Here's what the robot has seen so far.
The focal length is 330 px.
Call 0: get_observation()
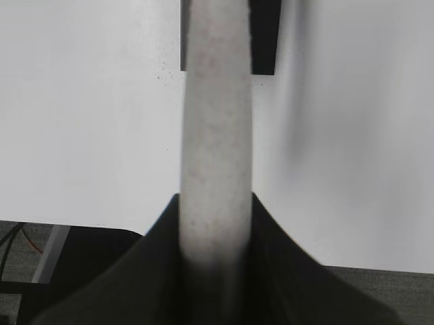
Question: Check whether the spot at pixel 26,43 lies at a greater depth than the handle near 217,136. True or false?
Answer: true

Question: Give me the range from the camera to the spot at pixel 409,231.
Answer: 327 mm

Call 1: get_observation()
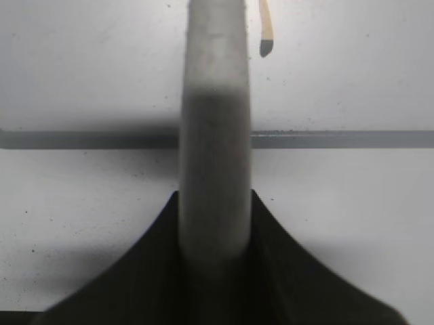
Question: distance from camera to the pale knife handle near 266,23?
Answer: 130 mm

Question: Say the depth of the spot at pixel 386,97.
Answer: 136 mm

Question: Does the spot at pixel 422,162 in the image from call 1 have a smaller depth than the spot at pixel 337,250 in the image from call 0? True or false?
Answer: true

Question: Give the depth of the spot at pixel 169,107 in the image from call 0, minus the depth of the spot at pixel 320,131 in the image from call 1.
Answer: 160 mm

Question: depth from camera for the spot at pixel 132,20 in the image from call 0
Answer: 279 mm

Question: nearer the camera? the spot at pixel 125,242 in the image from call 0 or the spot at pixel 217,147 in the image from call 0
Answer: the spot at pixel 217,147 in the image from call 0

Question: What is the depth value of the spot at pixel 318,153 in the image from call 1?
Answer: 149 mm

